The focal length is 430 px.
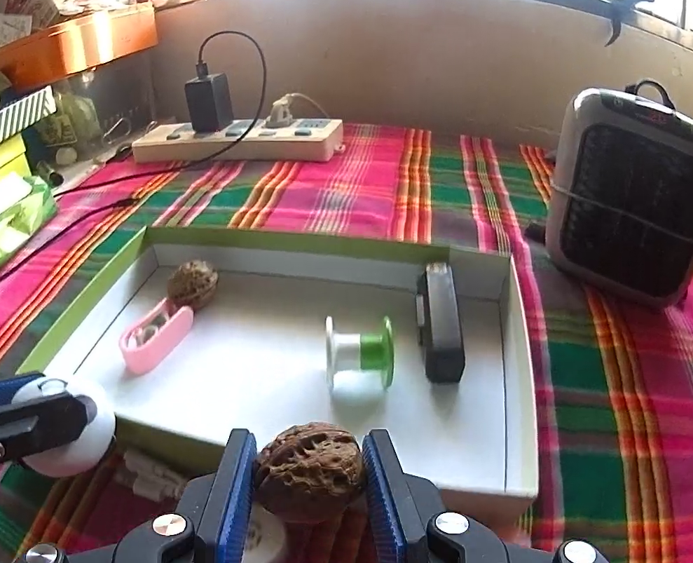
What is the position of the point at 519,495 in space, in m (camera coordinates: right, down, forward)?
(0.062, 0.071, 0.128)

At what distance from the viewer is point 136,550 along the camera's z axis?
61 mm

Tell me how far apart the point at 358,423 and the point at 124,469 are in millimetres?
112

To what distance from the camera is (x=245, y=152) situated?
0.454m

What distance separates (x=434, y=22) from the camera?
1.634 ft

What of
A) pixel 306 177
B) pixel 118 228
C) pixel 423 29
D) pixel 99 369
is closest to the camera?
pixel 99 369

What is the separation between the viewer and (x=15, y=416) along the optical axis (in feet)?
0.343

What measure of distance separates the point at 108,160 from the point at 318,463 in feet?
1.875

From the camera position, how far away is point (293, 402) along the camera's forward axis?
7.91 inches

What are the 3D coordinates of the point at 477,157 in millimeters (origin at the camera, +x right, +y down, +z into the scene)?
(149, -142, 459)

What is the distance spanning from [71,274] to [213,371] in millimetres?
180

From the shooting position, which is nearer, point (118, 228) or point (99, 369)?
point (99, 369)

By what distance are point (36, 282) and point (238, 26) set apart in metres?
0.480

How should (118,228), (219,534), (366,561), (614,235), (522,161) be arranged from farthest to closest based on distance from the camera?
(522,161), (118,228), (614,235), (366,561), (219,534)

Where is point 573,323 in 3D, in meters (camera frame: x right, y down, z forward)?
(0.144, 0.022, 0.245)

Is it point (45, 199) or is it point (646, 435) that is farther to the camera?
point (45, 199)

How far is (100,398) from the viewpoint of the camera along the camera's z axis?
142mm

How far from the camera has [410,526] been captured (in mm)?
74

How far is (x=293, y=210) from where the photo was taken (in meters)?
0.351

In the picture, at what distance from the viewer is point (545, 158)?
0.470 meters

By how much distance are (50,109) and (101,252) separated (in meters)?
0.303

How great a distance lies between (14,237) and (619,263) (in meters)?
0.503
